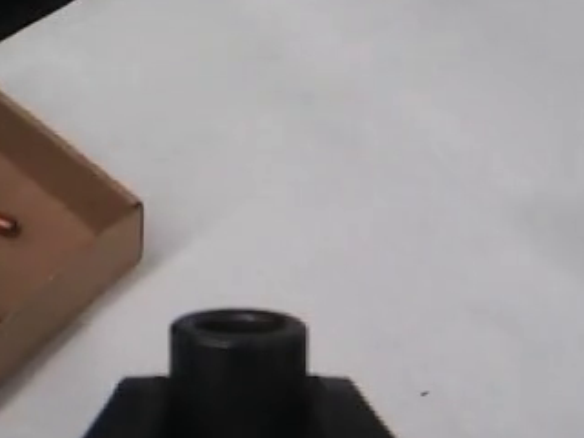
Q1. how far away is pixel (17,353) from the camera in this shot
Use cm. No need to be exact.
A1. 39 cm

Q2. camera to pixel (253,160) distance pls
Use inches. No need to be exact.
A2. 20 in

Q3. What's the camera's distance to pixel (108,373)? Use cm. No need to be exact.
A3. 41 cm

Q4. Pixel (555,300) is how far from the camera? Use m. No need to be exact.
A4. 0.48 m

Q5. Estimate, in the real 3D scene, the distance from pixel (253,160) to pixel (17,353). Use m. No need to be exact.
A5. 0.17 m

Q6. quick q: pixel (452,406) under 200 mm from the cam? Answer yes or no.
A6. no

